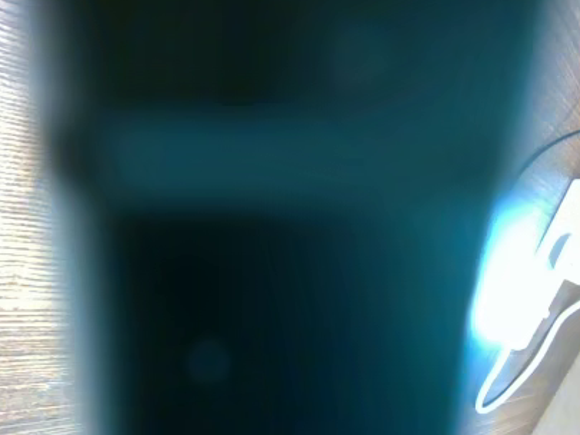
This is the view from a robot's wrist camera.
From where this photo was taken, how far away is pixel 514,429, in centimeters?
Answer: around 70.9 cm
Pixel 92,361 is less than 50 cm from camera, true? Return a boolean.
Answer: true
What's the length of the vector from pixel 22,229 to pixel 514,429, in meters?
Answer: around 0.756 m
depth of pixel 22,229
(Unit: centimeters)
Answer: around 18.3 cm
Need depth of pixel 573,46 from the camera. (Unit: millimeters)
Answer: around 407 mm
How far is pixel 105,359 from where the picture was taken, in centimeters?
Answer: around 21.7 cm
